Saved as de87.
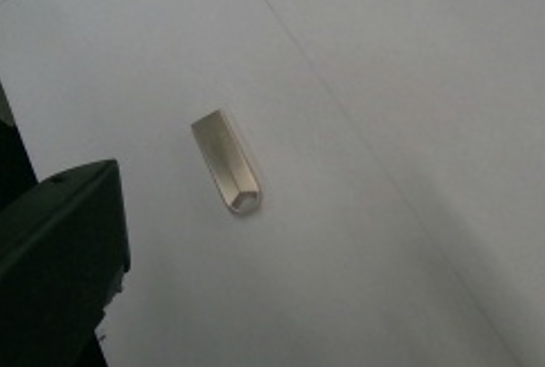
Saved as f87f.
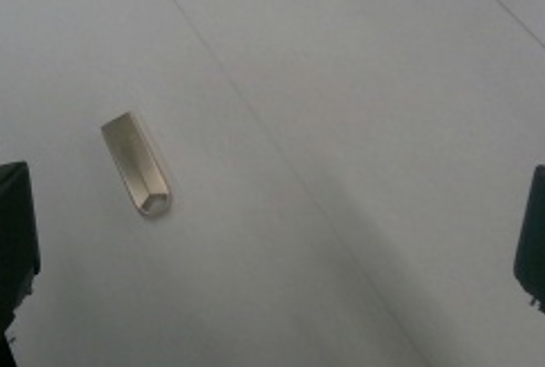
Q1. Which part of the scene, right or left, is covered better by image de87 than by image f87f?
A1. left

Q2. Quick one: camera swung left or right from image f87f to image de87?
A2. left

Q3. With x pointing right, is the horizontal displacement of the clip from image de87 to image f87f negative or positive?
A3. negative

